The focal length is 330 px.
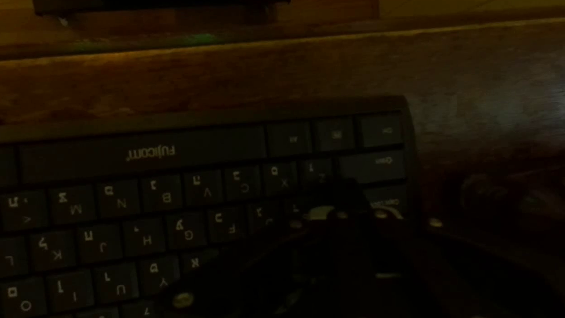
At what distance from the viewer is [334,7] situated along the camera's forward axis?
1.134m

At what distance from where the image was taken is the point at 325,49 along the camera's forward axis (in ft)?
0.605

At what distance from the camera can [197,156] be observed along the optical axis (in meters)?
0.160

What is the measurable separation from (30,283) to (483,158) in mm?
253

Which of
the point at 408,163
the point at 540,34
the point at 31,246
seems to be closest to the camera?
the point at 31,246

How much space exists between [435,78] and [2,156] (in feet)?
0.732

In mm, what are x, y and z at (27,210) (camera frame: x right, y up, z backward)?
(-111, -22, -146)

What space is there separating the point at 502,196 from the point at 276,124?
12.7cm

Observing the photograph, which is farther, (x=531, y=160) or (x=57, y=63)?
(x=531, y=160)

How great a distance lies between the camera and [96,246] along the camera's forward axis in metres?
0.152

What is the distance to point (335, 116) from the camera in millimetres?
177

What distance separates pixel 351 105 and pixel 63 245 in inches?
6.12

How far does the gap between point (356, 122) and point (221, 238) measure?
92 mm

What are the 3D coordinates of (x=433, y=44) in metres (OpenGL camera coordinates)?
(0.088, 0.067, -0.195)

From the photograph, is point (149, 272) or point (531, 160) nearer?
point (149, 272)

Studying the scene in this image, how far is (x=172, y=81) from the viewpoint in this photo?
173 millimetres

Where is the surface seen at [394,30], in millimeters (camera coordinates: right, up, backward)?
(64, 73, -190)

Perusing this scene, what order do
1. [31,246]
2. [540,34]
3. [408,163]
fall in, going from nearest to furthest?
[31,246] < [408,163] < [540,34]

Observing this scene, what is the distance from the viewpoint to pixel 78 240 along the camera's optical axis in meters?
0.151

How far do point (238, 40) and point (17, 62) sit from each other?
106mm

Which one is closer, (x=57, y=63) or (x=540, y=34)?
(x=57, y=63)

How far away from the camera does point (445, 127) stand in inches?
8.03

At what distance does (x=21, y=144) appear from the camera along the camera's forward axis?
0.147 meters
